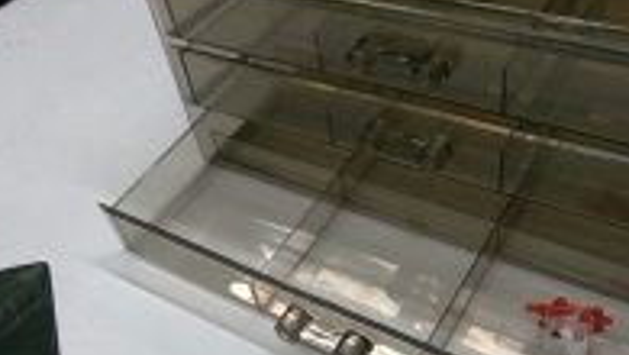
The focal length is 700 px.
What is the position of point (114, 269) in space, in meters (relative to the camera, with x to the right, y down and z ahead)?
(-0.088, 0.041, 0.309)

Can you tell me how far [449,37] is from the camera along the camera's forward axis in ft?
0.742

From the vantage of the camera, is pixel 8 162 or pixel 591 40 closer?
pixel 591 40

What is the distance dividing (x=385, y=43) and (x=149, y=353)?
0.485 ft

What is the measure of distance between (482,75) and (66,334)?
19.3 cm

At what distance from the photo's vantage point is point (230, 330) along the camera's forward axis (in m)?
0.274

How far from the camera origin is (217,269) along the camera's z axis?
0.881 ft

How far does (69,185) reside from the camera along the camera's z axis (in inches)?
14.10

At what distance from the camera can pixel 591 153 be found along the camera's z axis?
219 millimetres

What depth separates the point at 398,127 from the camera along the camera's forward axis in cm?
25.9

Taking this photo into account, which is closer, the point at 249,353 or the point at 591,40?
the point at 591,40

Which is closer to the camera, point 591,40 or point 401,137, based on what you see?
point 591,40

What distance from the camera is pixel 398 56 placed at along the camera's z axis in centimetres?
23.9

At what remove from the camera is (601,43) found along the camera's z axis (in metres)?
0.198

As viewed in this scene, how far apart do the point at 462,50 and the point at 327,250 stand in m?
0.107

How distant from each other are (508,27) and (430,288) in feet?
0.350

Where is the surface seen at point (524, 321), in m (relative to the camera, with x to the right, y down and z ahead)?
(0.078, 0.053, 0.253)

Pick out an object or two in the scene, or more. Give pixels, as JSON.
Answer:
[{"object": "pulled-out drawer", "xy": [388, 314]}]
